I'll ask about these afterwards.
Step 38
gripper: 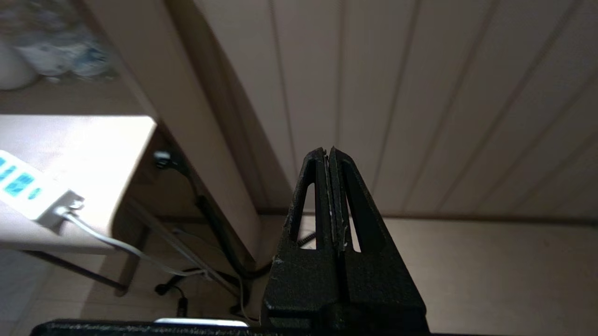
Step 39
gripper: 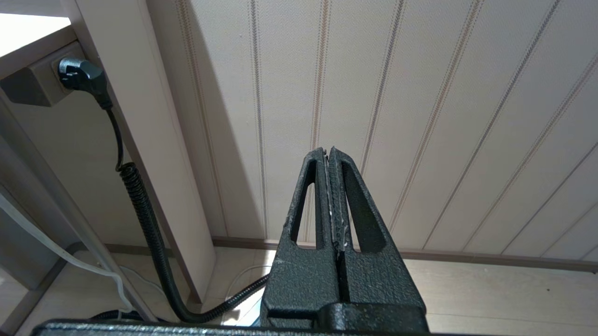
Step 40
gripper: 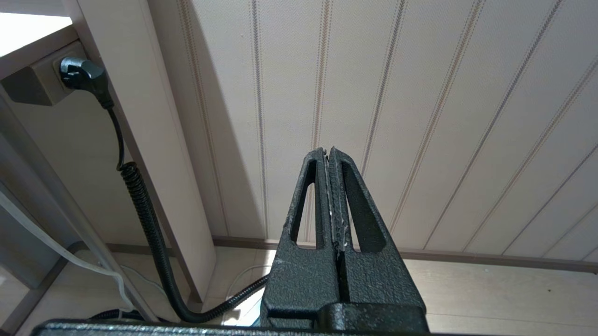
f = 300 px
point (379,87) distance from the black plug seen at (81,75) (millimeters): 447
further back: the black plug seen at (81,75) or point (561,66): point (561,66)
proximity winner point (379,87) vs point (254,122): point (379,87)
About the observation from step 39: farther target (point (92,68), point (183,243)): point (183,243)
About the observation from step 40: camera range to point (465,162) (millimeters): 634
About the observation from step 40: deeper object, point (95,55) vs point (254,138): point (254,138)
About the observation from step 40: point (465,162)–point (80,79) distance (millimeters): 674
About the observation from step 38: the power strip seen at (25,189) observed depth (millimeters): 411
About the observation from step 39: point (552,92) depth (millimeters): 517
